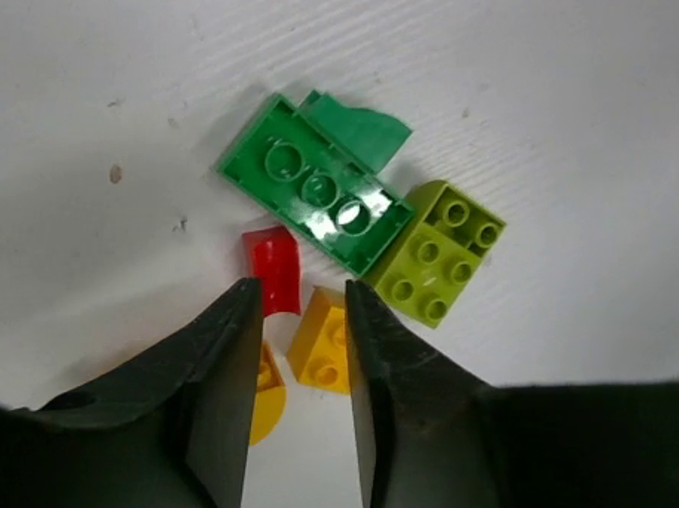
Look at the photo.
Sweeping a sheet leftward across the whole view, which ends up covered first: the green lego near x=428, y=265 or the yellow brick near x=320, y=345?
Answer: the green lego
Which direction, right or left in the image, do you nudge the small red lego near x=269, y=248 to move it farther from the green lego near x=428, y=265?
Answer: left
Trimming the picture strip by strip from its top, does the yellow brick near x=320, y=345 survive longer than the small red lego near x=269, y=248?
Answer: yes
